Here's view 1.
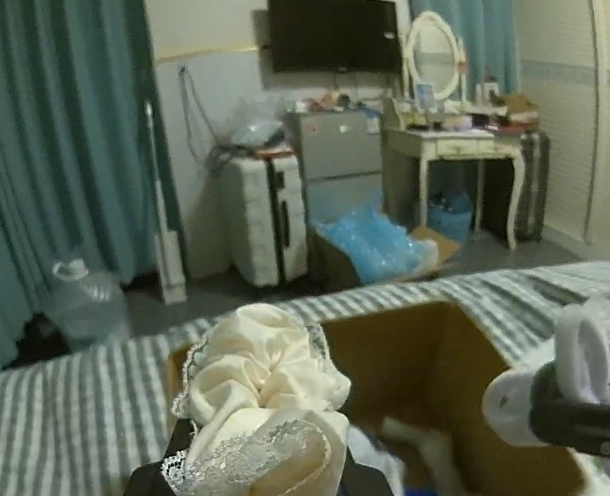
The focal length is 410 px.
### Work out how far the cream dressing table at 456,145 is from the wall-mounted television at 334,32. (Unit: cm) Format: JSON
{"estimate_cm": 82}

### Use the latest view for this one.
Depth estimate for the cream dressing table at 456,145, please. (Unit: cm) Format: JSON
{"estimate_cm": 196}

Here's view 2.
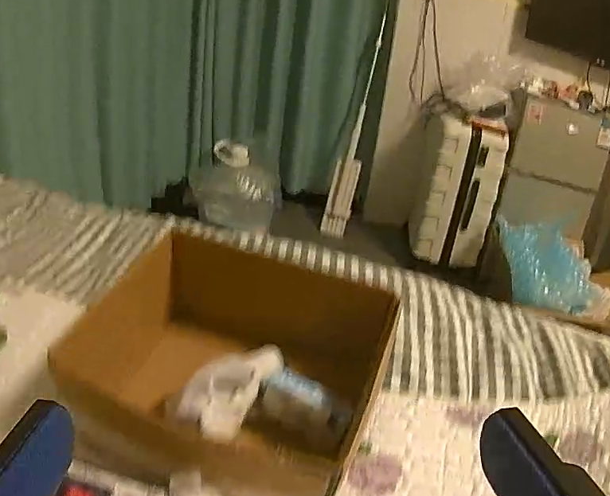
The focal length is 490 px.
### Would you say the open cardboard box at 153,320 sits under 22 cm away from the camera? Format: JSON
{"estimate": false}

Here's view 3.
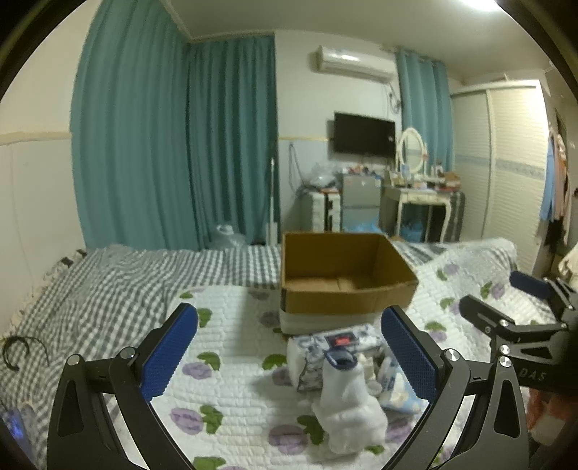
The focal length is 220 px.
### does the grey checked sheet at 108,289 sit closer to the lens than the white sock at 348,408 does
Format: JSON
{"estimate": false}

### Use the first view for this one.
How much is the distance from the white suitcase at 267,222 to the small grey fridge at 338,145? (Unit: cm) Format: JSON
{"estimate_cm": 47}

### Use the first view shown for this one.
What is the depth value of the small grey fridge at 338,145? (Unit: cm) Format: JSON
{"estimate_cm": 181}

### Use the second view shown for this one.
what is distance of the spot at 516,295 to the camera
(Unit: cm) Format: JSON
{"estimate_cm": 147}

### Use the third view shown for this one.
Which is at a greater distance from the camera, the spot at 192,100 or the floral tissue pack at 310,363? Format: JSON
{"estimate": "spot at 192,100"}

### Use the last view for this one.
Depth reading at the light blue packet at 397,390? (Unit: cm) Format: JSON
{"estimate_cm": 20}

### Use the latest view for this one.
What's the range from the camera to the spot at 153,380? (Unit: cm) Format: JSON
{"estimate_cm": 6}

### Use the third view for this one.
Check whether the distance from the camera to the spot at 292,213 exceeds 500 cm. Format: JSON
{"estimate": false}

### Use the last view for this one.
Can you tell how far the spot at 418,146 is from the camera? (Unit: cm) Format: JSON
{"estimate_cm": 208}

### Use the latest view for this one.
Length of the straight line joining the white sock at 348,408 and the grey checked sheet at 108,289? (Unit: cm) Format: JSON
{"estimate_cm": 47}

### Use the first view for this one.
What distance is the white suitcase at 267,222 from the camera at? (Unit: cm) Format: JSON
{"estimate_cm": 177}

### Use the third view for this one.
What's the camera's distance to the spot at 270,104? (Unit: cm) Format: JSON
{"estimate_cm": 196}

